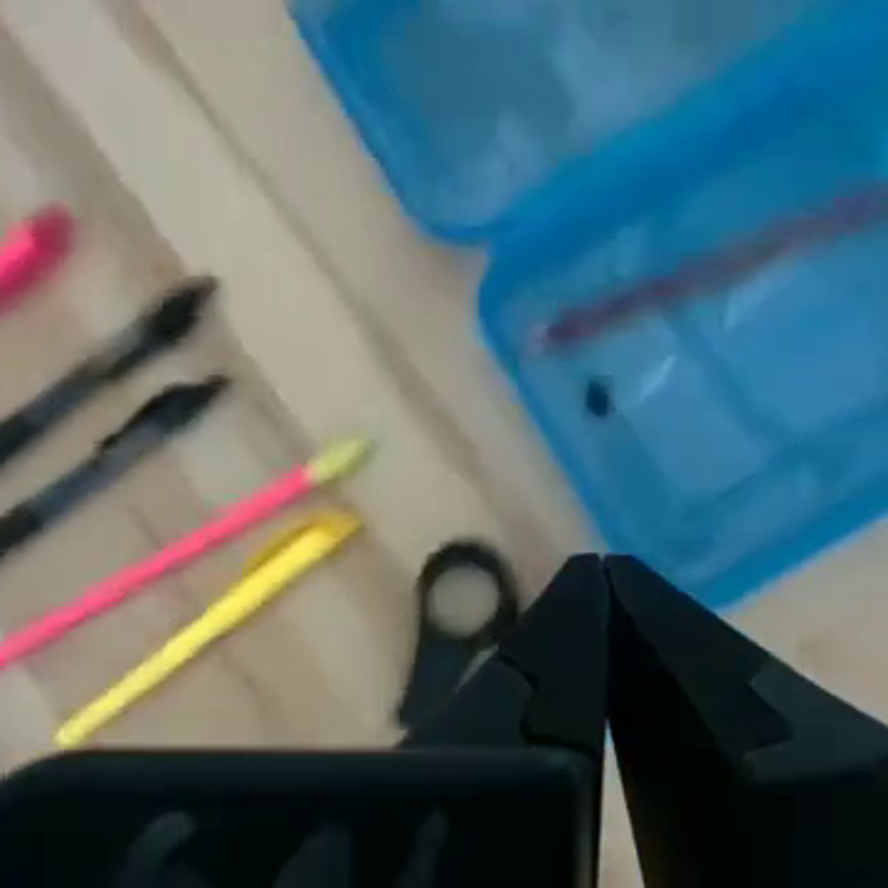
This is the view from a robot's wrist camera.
Give me the depth of the yellow pen at (312, 541).
28.2 cm from the camera.
Is the TCP nearer the scissors or the black pen at (181, 403)?
I'd say the scissors.
Give the horizontal offset in the image from the fingertips to the yellow pen at (312, 541).
Something like 8.5 cm to the left.
Figure out whether the pink pen at (33, 247) lies left or right of the hand.
The answer is left.
Tell me the along-axis distance from the gripper's tips to the pink pen at (33, 247).
Roughly 20.8 cm.
